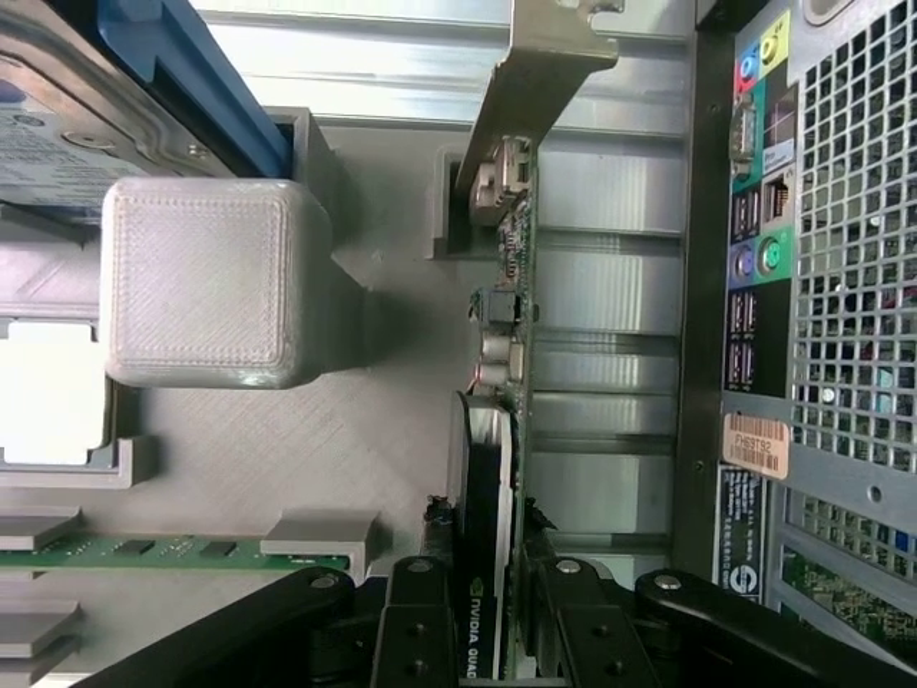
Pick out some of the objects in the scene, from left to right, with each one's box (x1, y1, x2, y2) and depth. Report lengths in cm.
1. hard drive: [0, 0, 289, 224], 11.7 cm
2. green RAM stick: [0, 533, 350, 572], 19.4 cm

